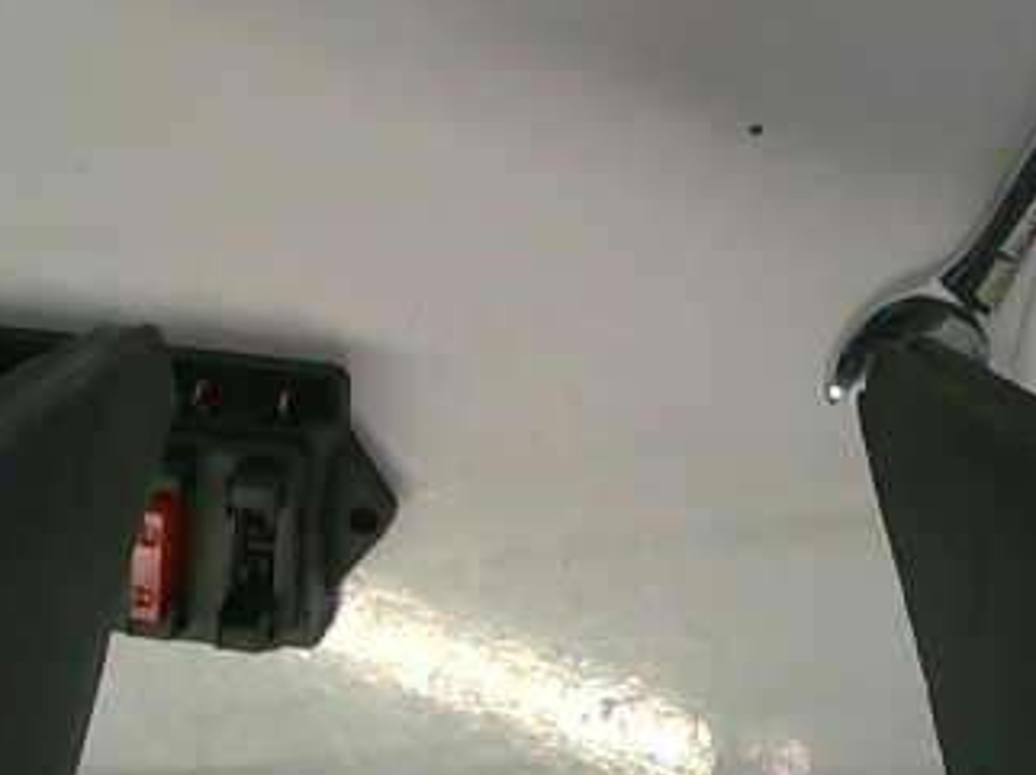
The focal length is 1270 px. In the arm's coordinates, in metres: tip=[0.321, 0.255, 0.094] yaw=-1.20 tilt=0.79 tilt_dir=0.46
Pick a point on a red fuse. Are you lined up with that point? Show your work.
Red fuse: pixel (156, 609)
Going straight down, the gripper lands at: (550, 267)
Error right in the image ≈ -0.062 m
Error up in the image ≈ -0.052 m
Image right, in the arm's axes = (cos(yaw), sin(yaw)) = (cos(-1.20), sin(-1.20)) = (0.362, -0.932)
Image up, in the arm's axes = (-sin(yaw), cos(yaw)) = (0.932, 0.362)
Move = error right · image right + error up · image up = -0.062 · (0.362, -0.932) + (-0.052) · (0.932, 0.362) = (-0.071, 0.039) m
New position = tip + move = (0.321, 0.255) + (-0.071, 0.039) = (0.250, 0.294) m
Distance to move = √((-0.071)² + 0.039²) = 0.081 m
Lined up (within 0.02 m)? 0.081 ≥ 0.02, so no
